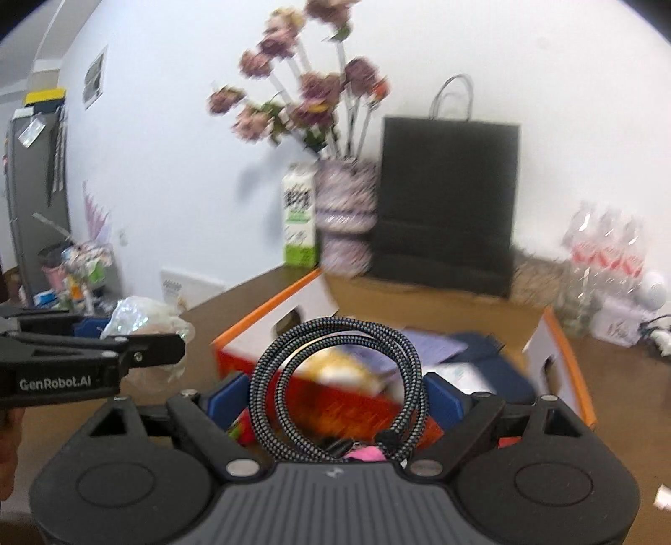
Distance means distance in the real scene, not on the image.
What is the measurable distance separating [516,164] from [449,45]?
0.322 meters

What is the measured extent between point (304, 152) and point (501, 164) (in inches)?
18.92

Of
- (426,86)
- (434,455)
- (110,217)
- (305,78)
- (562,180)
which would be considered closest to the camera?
(434,455)

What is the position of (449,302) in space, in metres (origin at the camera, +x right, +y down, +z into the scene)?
(0.152, -0.001, 0.401)

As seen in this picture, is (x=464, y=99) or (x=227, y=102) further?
(x=227, y=102)

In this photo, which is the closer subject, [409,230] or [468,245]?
[468,245]

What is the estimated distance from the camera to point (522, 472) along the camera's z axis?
4.8 cm

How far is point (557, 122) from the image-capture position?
0.419 metres

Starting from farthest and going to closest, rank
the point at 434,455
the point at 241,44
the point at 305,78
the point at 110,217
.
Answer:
1. the point at 110,217
2. the point at 241,44
3. the point at 305,78
4. the point at 434,455

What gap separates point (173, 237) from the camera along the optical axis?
1.094m

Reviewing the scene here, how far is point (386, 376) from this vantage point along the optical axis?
266mm

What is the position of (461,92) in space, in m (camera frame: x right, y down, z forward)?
(0.255, -0.431, 0.492)

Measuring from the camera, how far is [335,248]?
0.642 m

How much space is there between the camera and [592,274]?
1.388ft

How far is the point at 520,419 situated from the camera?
0.256 ft

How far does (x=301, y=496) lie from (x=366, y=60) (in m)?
0.571

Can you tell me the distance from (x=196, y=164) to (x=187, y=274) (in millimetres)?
430

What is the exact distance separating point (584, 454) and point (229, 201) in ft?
3.252

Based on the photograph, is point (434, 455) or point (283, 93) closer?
point (434, 455)

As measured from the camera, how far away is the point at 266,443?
11.8cm

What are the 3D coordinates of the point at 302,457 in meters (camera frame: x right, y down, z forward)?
(-0.013, 0.061, 0.112)

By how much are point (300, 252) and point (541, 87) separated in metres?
0.653

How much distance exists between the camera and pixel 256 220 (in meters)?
0.863
